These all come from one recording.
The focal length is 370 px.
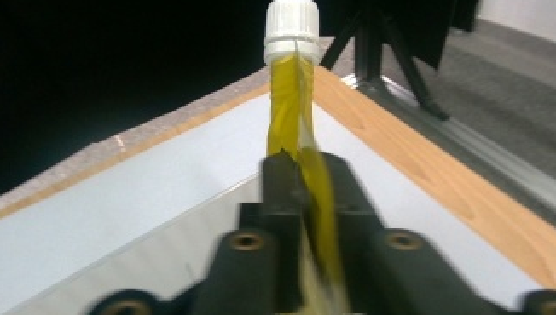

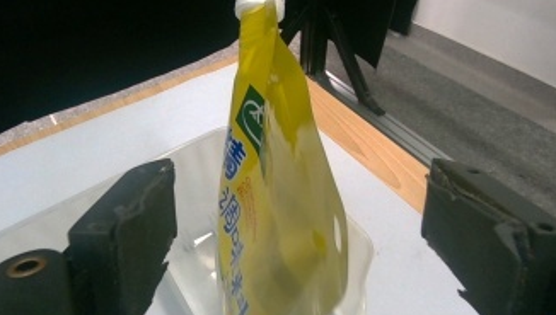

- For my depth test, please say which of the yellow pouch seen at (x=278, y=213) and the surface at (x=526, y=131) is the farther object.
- the surface at (x=526, y=131)
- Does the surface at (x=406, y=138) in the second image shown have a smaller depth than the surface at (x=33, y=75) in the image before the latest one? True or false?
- false
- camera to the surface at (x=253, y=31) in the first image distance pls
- ~1.28 m
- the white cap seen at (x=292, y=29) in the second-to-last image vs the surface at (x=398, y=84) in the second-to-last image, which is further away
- the surface at (x=398, y=84) in the second-to-last image
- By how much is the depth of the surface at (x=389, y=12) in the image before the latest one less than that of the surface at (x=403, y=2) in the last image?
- 0.34 m
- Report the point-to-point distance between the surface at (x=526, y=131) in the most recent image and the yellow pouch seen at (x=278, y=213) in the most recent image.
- ~1.50 m
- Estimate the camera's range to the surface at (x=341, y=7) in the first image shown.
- ~1.43 m
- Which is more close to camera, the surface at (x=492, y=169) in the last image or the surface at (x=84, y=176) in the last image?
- the surface at (x=84, y=176) in the last image
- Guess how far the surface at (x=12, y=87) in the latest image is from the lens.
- ~1.04 m
